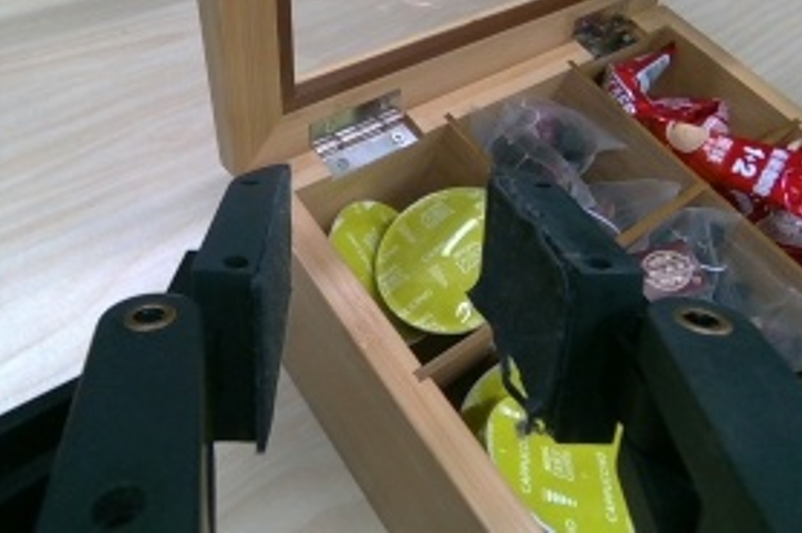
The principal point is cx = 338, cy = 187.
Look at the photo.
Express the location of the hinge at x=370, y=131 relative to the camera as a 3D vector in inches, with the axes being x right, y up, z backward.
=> 0.4, 0.8, -8.6
